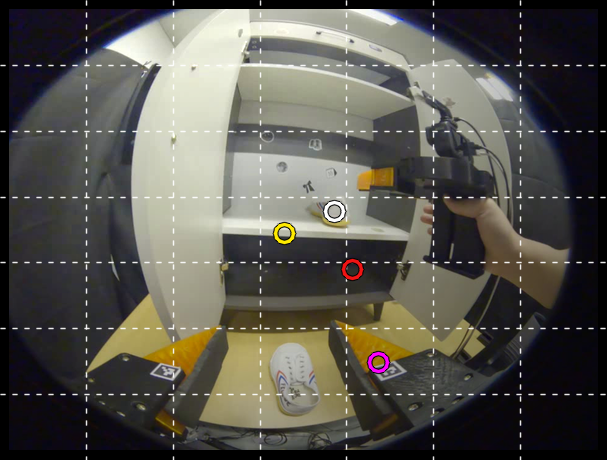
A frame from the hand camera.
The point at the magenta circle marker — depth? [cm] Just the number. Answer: 8.1
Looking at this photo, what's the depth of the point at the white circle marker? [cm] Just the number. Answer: 46.0
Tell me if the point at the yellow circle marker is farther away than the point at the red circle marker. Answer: No.
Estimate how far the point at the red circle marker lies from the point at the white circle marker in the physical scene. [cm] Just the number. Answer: 28.5
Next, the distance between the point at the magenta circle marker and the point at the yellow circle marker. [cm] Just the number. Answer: 33.4
